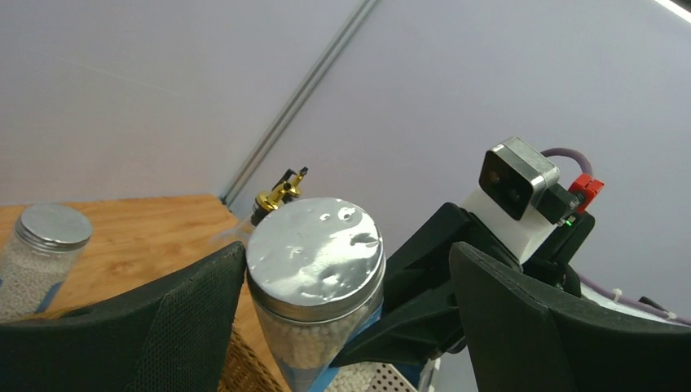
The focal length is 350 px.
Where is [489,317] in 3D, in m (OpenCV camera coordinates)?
(0.042, 0.036, 0.107)

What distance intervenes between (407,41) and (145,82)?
55.4cm

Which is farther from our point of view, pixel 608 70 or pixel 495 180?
pixel 608 70

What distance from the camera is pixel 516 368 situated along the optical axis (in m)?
0.09

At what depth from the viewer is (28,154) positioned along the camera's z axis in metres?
0.46

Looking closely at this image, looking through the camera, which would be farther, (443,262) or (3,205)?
(3,205)

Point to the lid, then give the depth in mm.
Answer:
(316,241), 145 mm

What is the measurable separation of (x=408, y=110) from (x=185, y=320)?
79.1 centimetres

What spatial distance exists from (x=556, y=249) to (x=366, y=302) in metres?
0.22

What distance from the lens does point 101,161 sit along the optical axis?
0.56m

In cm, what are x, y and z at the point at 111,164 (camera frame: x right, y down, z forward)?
(-40.4, -5.9, 58.5)

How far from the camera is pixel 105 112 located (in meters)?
0.51

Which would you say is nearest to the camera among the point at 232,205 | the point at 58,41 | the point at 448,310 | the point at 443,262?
the point at 448,310

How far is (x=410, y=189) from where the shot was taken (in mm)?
834

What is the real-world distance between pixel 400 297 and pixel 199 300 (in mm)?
176

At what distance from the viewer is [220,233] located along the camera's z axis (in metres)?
0.78

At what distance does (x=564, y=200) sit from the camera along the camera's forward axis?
0.681 feet

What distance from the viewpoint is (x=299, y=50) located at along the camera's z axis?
30.60 inches
